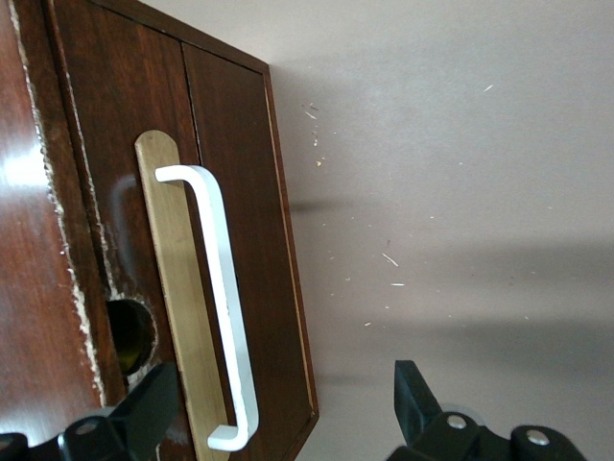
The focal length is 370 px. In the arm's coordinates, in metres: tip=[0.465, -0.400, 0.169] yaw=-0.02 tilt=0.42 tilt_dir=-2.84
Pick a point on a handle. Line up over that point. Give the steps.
Handle: pixel (226, 437)
Spot straight below the gripper: (378, 264)
Gap right in the picture ≈ -0.050 m
Gap up in the picture ≈ -0.063 m
Picture right, in the arm's axes = (cos(yaw), sin(yaw)) = (cos(-0.02), sin(-0.02)) = (1.000, -0.020)
Picture up, in the arm's axes = (-sin(yaw), cos(yaw)) = (0.020, 1.000)
Move = gap right * picture right + gap up * picture up = -0.050 * (1.000, -0.020) + (-0.063) * (0.020, 1.000) = (-0.051, -0.062) m
New position = tip + move = (0.465, -0.400) + (-0.051, -0.062) = (0.414, -0.462) m
Length of the move = sqrt((-0.051)^2 + (-0.062)^2) = 0.080 m
Lined up to begin with (within 0.02 m)? 0.080 >= 0.02, so no
